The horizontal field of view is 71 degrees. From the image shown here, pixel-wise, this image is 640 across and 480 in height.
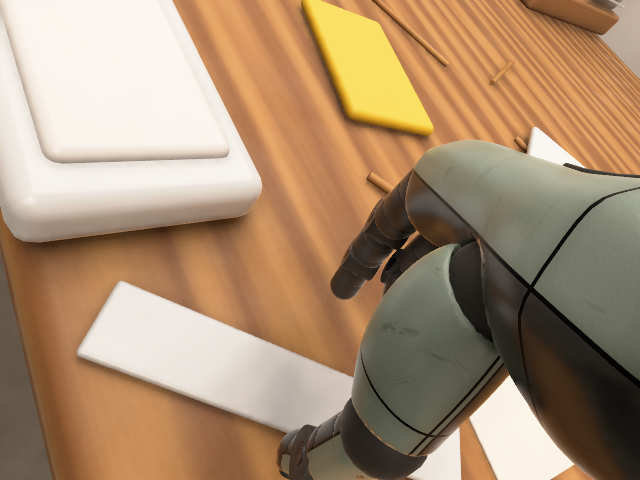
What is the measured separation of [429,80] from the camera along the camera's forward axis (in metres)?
0.46

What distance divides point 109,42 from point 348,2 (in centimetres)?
32.5

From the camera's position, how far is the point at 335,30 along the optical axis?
0.39m

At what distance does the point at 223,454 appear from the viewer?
174 millimetres

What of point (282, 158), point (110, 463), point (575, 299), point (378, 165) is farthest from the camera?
point (378, 165)

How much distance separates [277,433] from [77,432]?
0.245ft

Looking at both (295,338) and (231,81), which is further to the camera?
(231,81)

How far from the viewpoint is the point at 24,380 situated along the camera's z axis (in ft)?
2.58

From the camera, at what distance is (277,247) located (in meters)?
0.24

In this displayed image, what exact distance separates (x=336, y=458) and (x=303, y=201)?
0.581ft

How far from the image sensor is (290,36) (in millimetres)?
374

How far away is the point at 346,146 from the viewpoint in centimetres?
32.6

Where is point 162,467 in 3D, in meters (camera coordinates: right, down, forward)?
(-0.056, 0.081, 0.162)

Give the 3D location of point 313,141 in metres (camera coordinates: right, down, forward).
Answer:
(-0.004, -0.068, 0.310)

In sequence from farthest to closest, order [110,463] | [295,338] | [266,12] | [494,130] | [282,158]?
[494,130]
[266,12]
[282,158]
[295,338]
[110,463]

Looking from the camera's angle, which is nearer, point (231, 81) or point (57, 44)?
point (57, 44)

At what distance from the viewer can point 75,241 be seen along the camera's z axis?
0.19m

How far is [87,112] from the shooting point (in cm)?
18.6

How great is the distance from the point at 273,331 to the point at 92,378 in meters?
0.08

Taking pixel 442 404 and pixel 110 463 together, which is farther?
pixel 110 463

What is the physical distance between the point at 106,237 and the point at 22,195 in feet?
0.14

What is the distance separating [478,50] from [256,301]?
0.52 meters

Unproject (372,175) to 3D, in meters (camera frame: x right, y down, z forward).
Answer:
(0.036, -0.044, 0.311)
